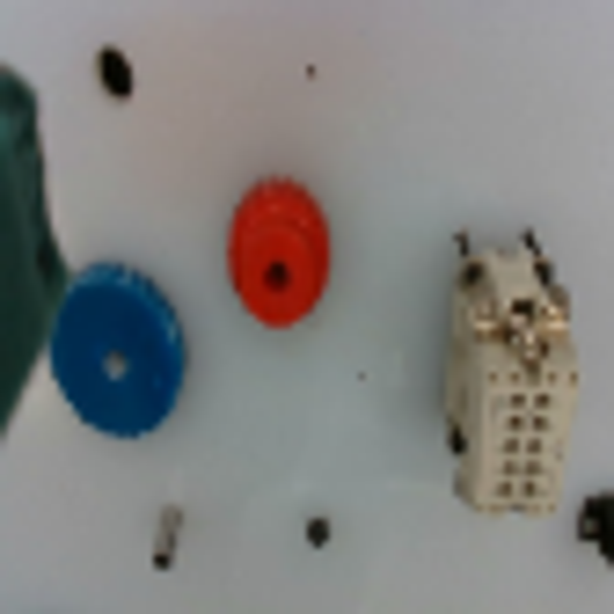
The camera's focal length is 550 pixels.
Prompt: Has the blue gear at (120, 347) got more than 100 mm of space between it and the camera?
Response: yes

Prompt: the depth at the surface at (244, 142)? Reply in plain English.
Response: Around 268 mm.

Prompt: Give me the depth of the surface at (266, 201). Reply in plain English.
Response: I'd estimate 262 mm.

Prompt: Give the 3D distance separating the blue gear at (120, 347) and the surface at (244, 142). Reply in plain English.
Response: Just about 133 mm.

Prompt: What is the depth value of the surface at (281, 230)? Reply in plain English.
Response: That's 259 mm.

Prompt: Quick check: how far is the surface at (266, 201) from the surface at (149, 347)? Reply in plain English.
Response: Best guess: 108 mm.

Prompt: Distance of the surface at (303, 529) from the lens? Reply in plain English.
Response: I'd estimate 343 mm.

